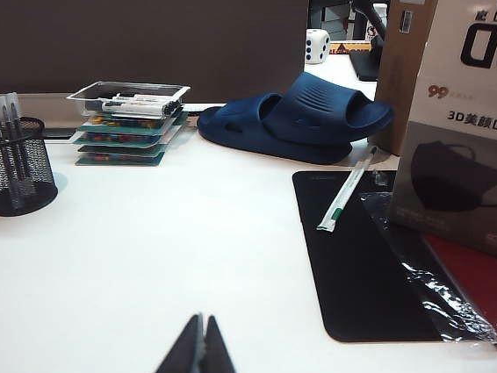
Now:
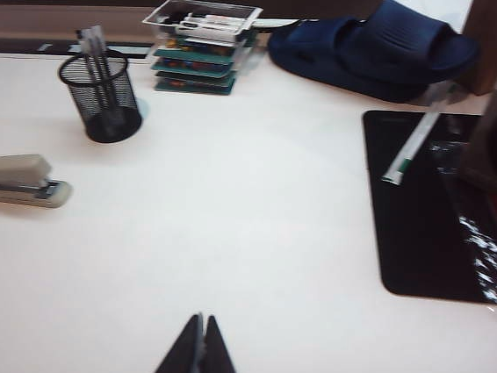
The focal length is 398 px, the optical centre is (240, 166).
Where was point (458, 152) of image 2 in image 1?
[387, 201]
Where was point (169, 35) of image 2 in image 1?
[96, 112]
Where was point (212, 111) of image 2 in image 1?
[138, 179]
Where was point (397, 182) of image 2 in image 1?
[331, 229]
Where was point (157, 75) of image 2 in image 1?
[80, 150]
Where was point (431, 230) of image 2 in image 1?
[372, 272]
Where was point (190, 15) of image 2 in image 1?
[118, 95]
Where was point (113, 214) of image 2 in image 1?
[8, 287]
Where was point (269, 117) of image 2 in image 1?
[198, 182]
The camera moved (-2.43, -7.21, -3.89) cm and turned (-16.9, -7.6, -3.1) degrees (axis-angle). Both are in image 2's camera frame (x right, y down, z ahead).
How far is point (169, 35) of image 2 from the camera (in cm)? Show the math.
Match in image 1: (96, 112)
Lens distortion: small
With the camera's turn undone = (96, 112) rotated by (16.9, 7.6, 3.1) degrees = (150, -19)
Shift in y = -19 − 35 = -54 px
Pixels from centre = -19 − 166 = -185 px
Depth = (focal length × move down − pixels from centre × move ahead) ÷ shift = (398 × (-7.21) − (-185) × (-3.89)) ÷ (-54) = (-2869.58 − 719.65) ÷ (-54) = -3589.23 ÷ (-54) = 66.5 cm
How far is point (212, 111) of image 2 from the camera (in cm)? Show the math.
Match in image 1: (138, 179)
Lens distortion: small
With the camera's turn undone = (138, 179) rotated by (16.9, 7.6, 3.1) degrees = (193, 56)
Shift in y = 56 − 111 = -55 px
Pixels from centre = 56 − 166 = -110 px
Depth = (focal length × move down − pixels from centre × move ahead) ÷ shift = (398 × (-7.21) − (-110) × (-3.89)) ÷ (-55) = (-2869.58 − 427.9) ÷ (-55) = -3297.48 ÷ (-55) = 60.0 cm
